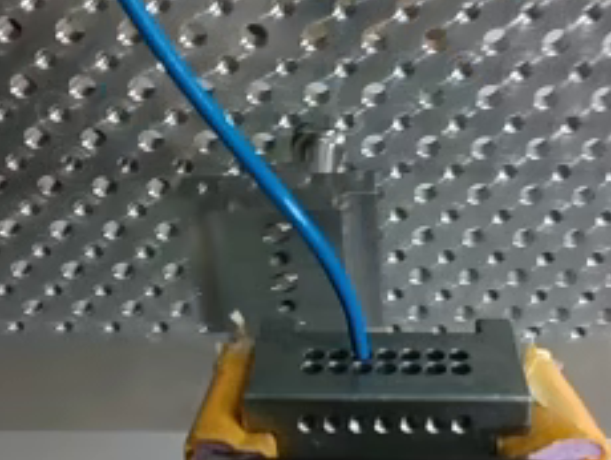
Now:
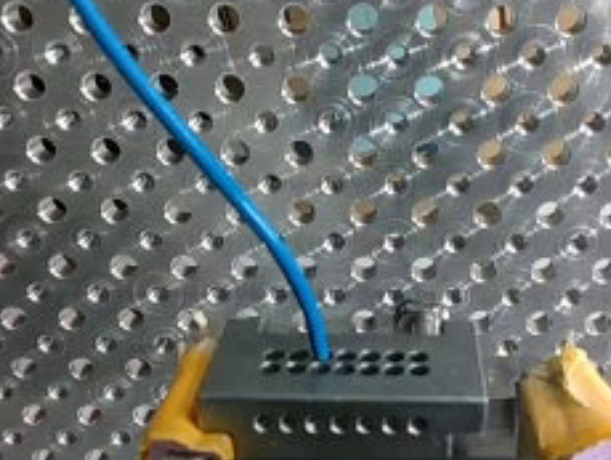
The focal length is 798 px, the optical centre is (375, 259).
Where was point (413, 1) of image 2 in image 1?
out of view
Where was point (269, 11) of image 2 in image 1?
out of view
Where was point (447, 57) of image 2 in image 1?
out of view
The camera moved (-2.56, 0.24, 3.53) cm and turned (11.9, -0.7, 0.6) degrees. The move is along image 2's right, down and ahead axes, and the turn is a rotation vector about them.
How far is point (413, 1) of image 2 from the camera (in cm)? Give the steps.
Same point in image 1: out of view, so can't triangulate
Depth by eye ≈ 23.4 cm
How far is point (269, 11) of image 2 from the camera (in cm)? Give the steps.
Same point in image 1: out of view, so can't triangulate
Depth by eye ≈ 23.5 cm
